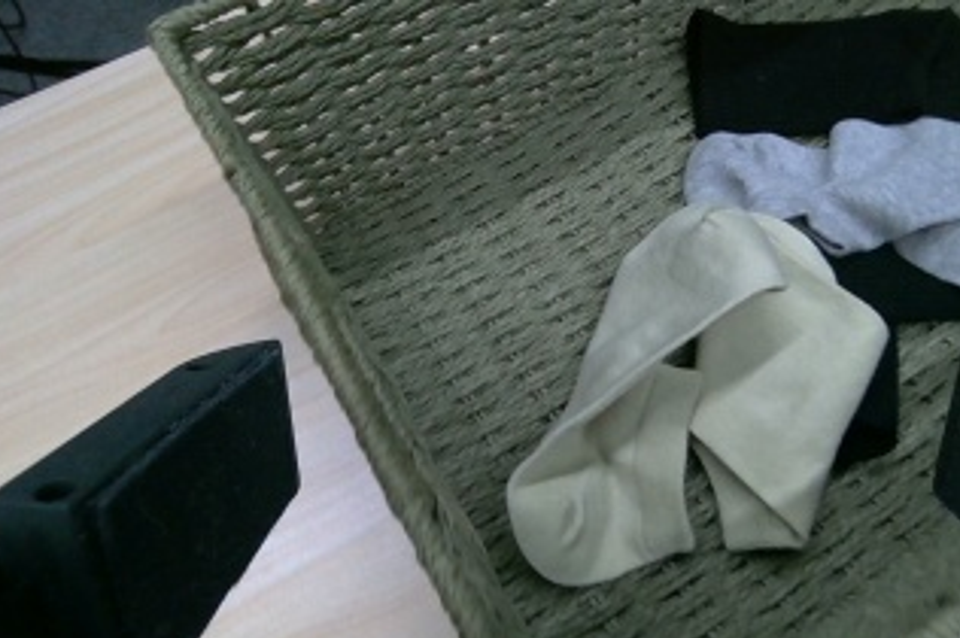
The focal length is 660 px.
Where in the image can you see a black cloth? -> [840, 71]
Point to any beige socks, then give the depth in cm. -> [718, 396], 24.5 centimetres
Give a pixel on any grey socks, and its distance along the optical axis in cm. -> [931, 208], 26.5 centimetres
